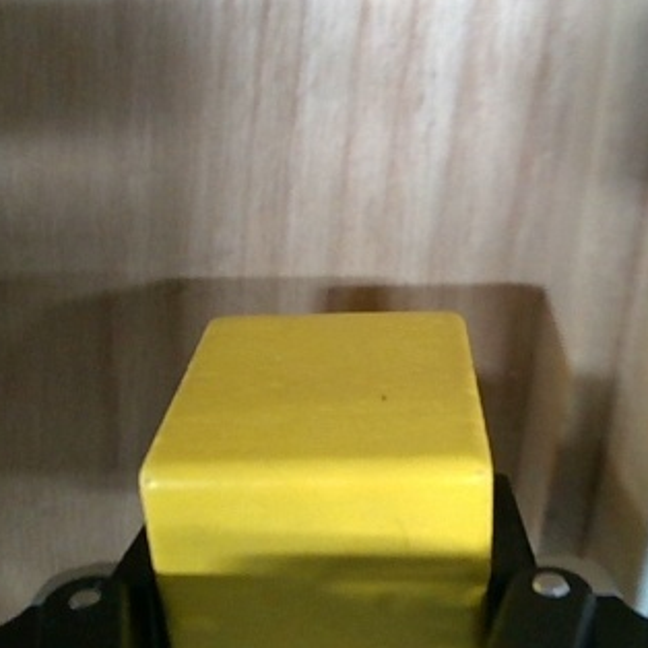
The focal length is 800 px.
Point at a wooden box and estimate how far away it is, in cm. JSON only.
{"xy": [135, 34], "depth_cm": 15.7}
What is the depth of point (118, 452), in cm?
18.9
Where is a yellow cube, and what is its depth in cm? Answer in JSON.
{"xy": [314, 483], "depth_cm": 11.9}
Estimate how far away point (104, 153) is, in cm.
16.5
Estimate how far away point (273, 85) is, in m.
0.163
